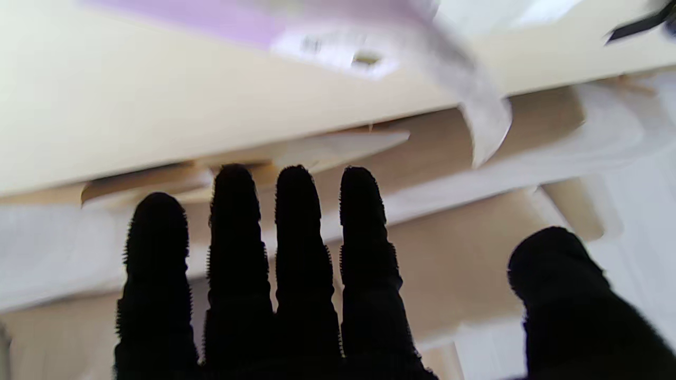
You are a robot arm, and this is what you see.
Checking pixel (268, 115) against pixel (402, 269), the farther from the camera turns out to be pixel (402, 269).
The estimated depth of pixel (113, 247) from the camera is 50 cm.
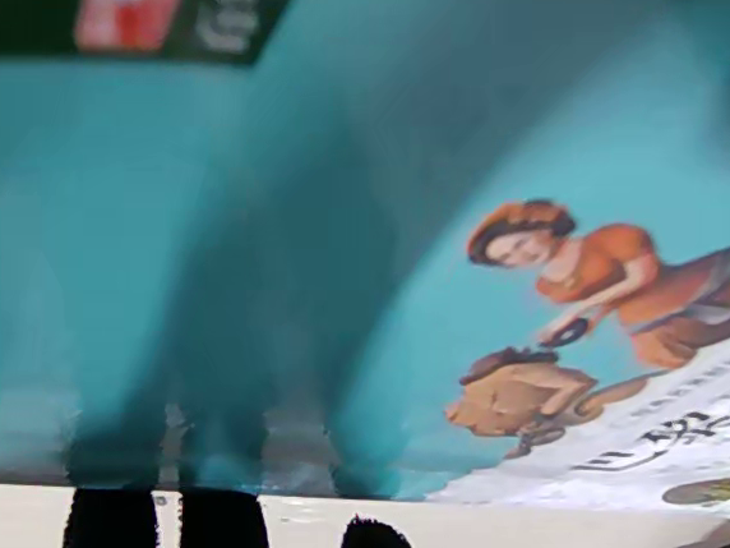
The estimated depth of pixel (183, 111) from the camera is 6 cm.
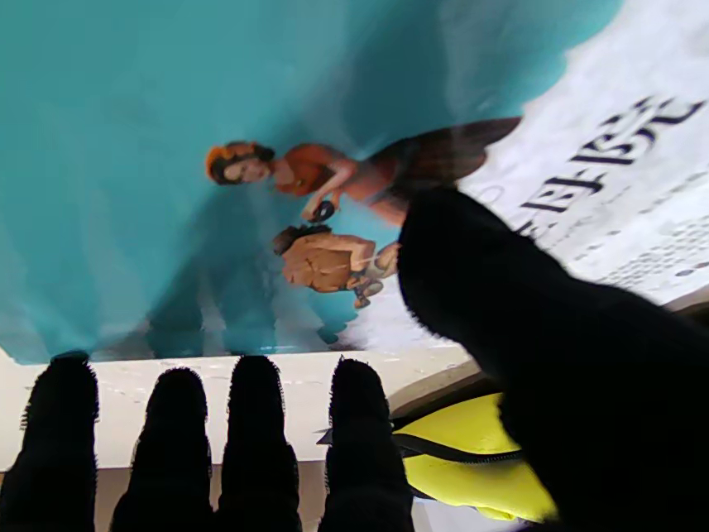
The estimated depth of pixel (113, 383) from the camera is 19 cm.
